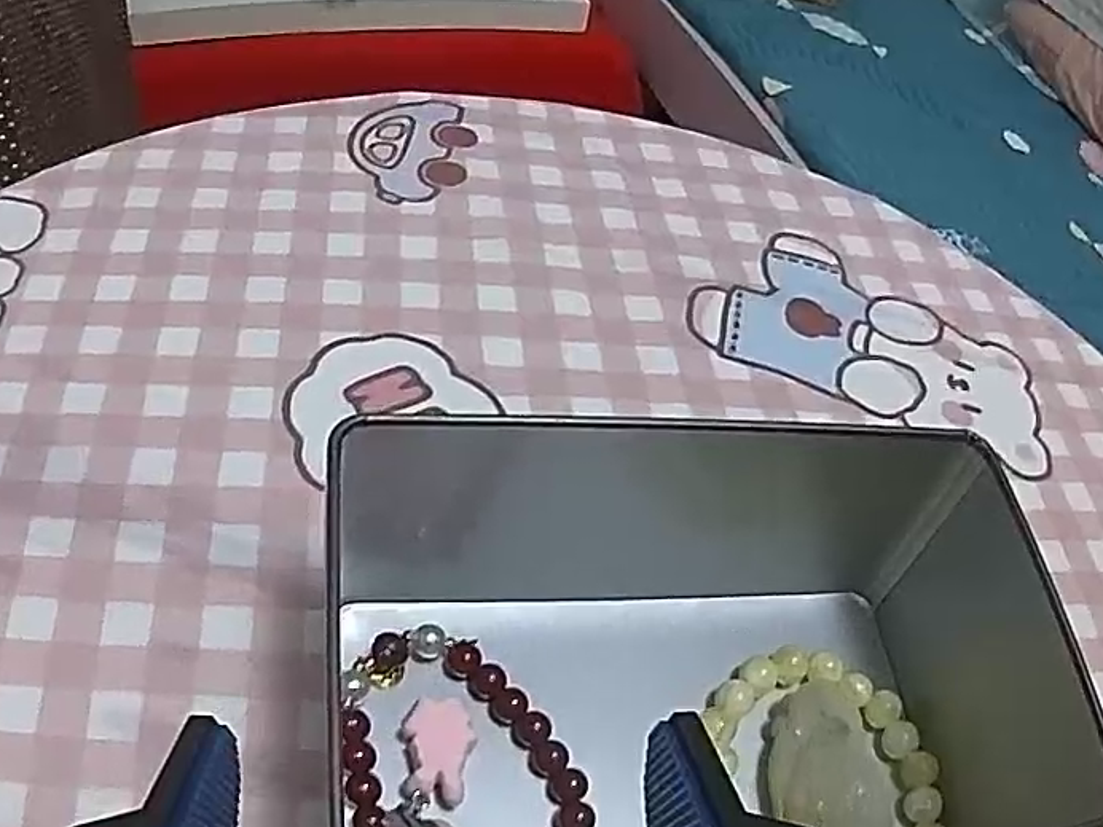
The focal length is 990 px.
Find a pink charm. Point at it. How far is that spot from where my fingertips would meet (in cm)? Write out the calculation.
Where the fingertips would meet: at (449, 748), depth ~ 13.1 cm
Pink charm: at (440, 729), depth ~ 21.1 cm
Forward = object depth - fingertip depth = 21.1 - 13.1 = 8.0 cm
Right of the fingertips ~ -0.2 cm
Down from the fingertips ~ 1.7 cm
Distance = sqrt(forward**2 + right**2 + down**2) = sqrt(8.0**2 + (-0.2)**2 + 1.7**2) = 8.2 cm
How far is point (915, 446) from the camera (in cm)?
19.9
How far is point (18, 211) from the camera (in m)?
0.318
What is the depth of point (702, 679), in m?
0.230
